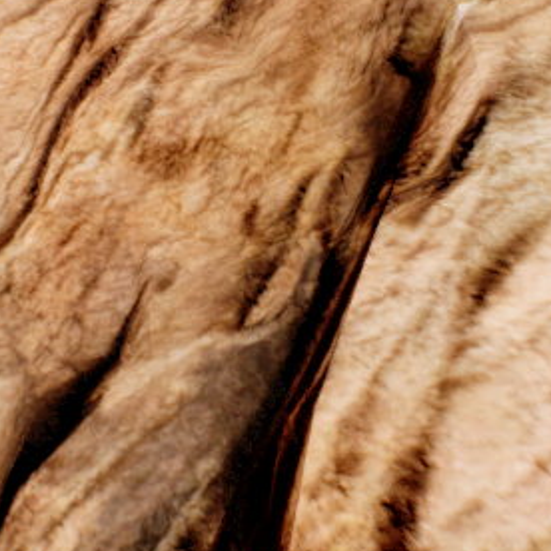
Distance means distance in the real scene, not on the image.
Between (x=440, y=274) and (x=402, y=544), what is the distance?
1.01 m

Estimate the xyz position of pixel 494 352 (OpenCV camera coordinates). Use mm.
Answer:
(800, 254, 2511)

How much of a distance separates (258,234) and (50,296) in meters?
1.56

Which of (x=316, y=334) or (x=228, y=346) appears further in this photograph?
(x=228, y=346)

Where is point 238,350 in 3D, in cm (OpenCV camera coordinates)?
(-24, 43, 414)

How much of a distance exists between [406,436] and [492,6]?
2.88 metres

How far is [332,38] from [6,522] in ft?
12.0

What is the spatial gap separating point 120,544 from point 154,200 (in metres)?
2.14

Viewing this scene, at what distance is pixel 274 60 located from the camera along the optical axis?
4.41 m

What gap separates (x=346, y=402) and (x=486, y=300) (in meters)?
0.68

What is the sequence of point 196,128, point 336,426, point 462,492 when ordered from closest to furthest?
point 462,492, point 336,426, point 196,128

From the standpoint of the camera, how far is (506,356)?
2494mm

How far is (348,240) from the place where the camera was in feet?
12.8

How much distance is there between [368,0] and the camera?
4.22 metres

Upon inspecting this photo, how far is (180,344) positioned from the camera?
4.22 metres

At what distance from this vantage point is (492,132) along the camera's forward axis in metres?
3.22

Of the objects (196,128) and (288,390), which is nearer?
(288,390)

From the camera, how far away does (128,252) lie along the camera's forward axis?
4633mm

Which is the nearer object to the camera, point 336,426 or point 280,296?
point 336,426

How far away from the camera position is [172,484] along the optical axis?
3878 millimetres

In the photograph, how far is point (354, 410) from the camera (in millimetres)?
2573

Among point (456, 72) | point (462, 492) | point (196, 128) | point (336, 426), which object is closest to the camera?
point (462, 492)

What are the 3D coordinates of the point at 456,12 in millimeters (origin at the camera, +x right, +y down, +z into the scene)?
(1182, -1720, 3983)
